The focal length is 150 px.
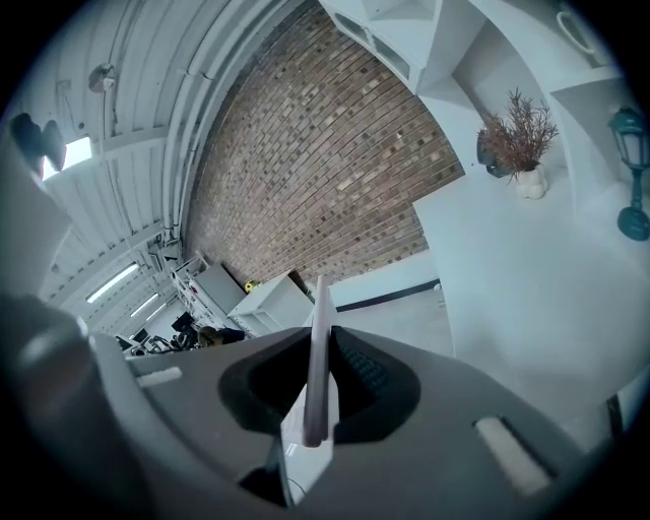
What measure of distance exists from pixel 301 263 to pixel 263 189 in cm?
84.7

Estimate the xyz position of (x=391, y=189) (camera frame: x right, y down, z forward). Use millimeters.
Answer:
(450, -451, 960)

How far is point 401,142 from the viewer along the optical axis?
781 mm

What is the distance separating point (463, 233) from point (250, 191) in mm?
1672

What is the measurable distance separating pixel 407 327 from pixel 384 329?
0.669 feet

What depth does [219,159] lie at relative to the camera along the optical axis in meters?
1.335

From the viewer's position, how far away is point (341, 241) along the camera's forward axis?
132.6 centimetres

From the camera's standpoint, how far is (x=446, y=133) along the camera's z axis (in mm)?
556

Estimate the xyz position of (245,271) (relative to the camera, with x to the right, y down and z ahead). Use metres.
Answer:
(-1.259, 0.258, 2.240)

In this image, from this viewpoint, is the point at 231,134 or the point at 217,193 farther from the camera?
the point at 217,193

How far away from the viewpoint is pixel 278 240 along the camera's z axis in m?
1.604

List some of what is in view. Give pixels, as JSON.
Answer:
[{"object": "calculator", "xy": [320, 305]}]

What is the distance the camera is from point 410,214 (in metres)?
0.996

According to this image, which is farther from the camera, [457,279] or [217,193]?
[217,193]

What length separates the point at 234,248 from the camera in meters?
2.034

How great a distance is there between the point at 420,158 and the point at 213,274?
9.861 feet

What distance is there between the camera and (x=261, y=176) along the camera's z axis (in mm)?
1270

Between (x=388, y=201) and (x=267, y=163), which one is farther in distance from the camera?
(x=267, y=163)
